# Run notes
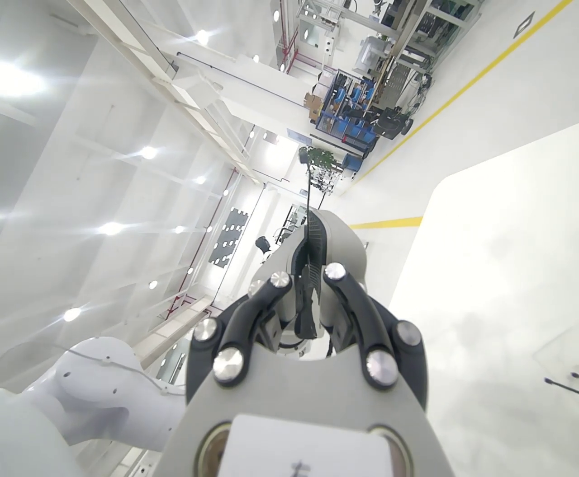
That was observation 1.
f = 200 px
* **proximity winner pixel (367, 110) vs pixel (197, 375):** Pixel (197, 375).
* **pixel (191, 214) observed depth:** 20.2 ft.
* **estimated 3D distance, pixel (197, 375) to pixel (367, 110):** 14.4 ft.
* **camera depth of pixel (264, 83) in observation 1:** 15.1 ft.
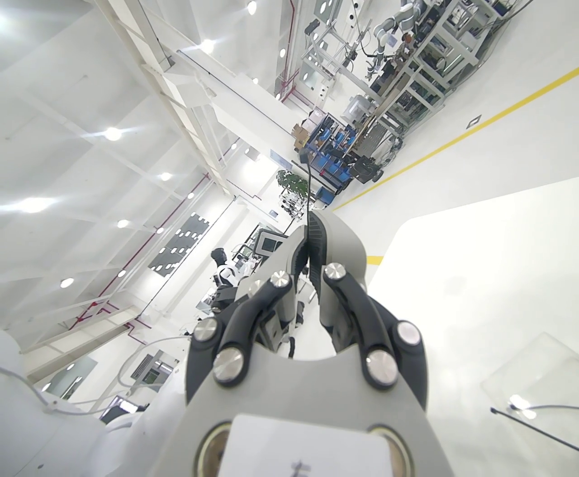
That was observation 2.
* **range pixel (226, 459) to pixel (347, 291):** 0.2 ft.
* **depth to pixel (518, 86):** 5.6 ft.
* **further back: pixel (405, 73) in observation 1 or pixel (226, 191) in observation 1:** Pixel (226, 191) in observation 1.
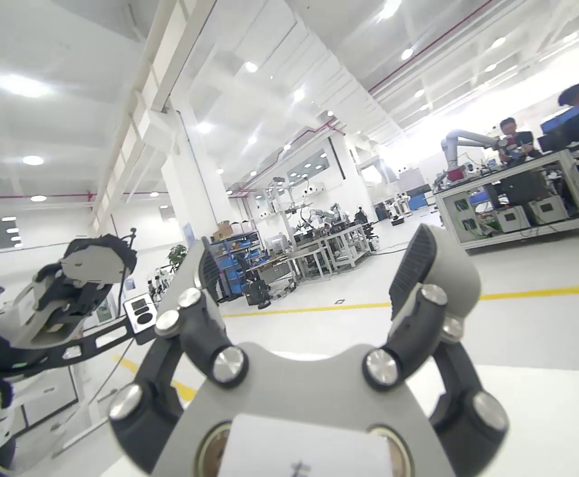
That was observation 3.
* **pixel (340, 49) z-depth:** 16.4 ft.
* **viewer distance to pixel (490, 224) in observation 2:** 1.3 ft.
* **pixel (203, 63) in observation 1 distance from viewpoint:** 14.4 ft.
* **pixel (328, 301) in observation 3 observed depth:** 9.2 ft.
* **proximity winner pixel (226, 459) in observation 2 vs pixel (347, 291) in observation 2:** Pixel (226, 459) in observation 2.
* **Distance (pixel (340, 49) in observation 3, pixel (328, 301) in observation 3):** 19.2 ft.
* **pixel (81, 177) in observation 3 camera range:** 18.8 ft.
